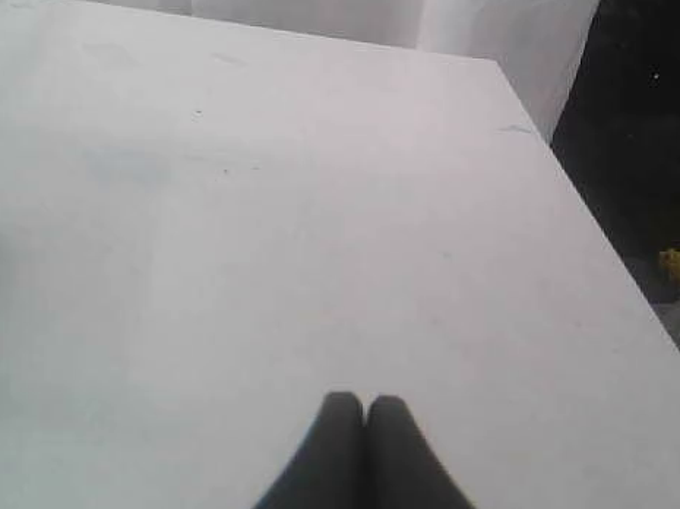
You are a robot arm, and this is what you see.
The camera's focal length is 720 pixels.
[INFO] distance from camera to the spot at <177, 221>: 16.6 inches
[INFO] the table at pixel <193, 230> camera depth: 16.4 inches
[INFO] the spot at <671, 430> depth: 13.0 inches
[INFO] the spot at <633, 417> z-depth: 13.2 inches
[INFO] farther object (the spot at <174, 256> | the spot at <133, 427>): the spot at <174, 256>
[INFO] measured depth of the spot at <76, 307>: 13.9 inches
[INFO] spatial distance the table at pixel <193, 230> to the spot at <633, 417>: 10.0 inches
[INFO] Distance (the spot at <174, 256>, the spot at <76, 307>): 2.4 inches
